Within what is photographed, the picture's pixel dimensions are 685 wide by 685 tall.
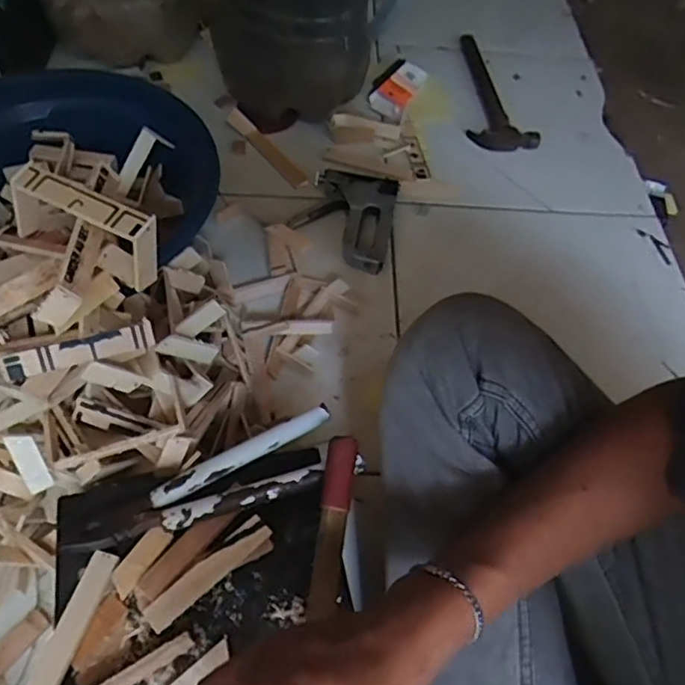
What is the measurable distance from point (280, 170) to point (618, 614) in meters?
0.659

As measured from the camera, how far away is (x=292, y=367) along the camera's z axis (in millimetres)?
666

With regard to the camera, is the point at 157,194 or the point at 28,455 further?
the point at 157,194

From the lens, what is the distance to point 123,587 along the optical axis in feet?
1.377

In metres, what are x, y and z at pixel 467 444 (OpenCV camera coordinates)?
(0.090, 0.073, 0.427)

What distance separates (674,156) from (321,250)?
31.52 inches

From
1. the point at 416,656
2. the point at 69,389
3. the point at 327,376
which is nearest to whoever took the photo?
the point at 416,656

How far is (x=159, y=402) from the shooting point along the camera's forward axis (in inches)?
19.85

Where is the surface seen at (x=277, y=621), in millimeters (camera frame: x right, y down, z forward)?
(-45, 194, 418)

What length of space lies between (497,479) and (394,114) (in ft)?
2.119

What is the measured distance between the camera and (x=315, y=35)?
746mm

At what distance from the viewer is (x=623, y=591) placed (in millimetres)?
417

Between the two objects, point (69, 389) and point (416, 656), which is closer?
point (416, 656)

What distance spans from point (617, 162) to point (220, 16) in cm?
58.5

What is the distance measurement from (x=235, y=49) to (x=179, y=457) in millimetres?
563

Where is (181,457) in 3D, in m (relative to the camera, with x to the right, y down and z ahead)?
(-0.129, 0.092, 0.480)

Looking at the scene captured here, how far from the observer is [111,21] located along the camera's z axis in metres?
0.830

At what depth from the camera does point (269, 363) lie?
660mm

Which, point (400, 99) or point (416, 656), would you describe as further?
point (400, 99)

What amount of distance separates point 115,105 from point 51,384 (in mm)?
404

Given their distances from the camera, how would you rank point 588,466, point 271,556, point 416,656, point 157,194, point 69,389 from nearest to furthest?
point 416,656
point 588,466
point 271,556
point 69,389
point 157,194

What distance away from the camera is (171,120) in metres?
0.683

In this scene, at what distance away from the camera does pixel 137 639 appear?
40.9 centimetres
